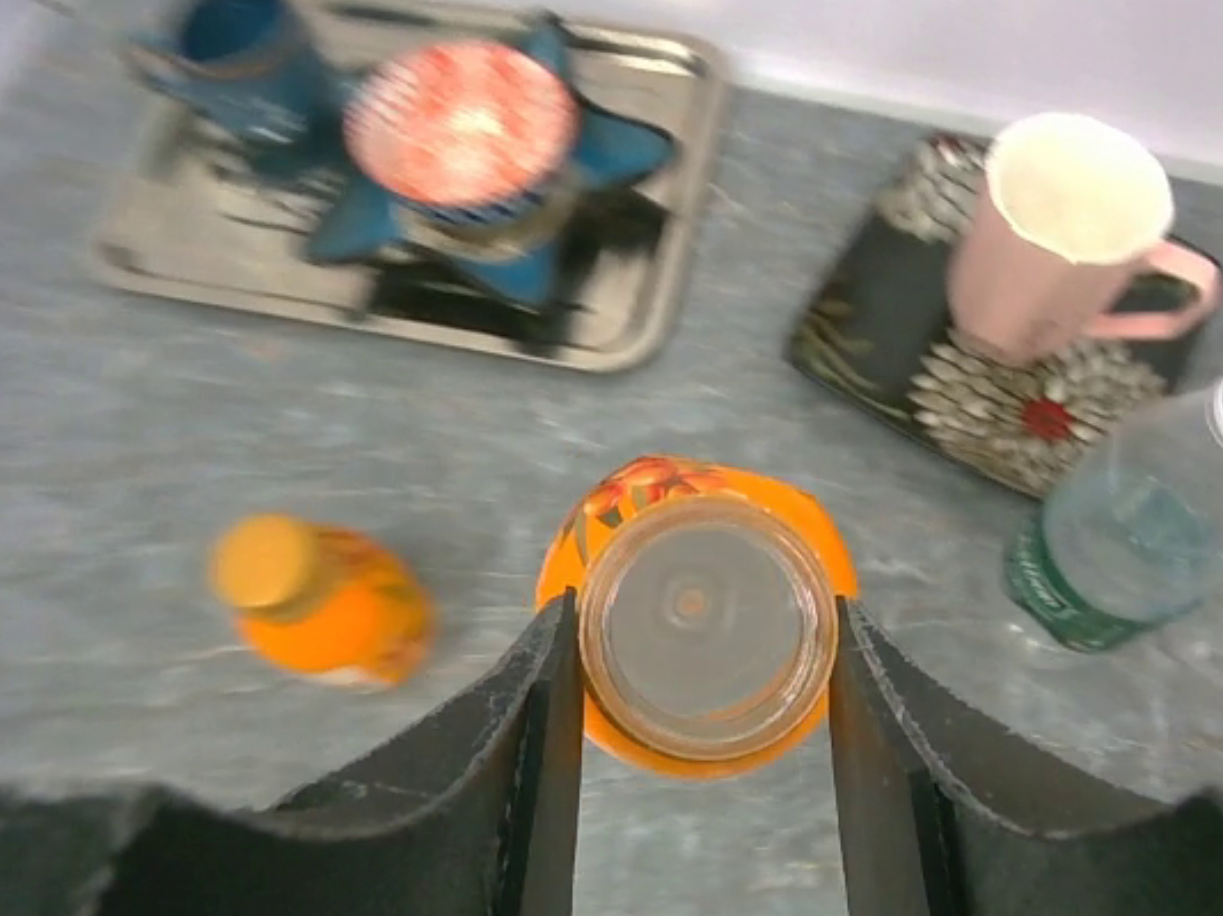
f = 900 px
Q: How wide is the pink mug from the gripper's point of view?
a) 10.0 cm
b) 5.1 cm
A: a
Q: Which lies at the greater depth: the green-tinted bottle at 1127,532 or the short orange bottle at 340,605?
a) the short orange bottle
b) the green-tinted bottle
A: a
